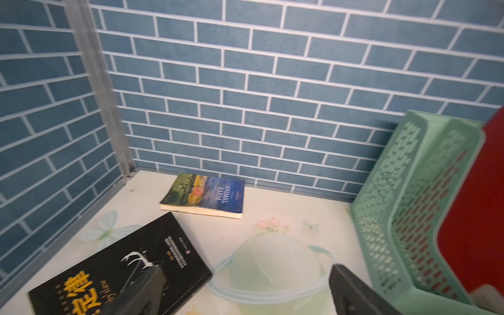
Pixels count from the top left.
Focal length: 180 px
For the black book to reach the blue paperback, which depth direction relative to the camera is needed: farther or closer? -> farther
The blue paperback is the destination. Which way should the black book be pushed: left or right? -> right
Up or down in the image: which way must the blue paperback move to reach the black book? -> down
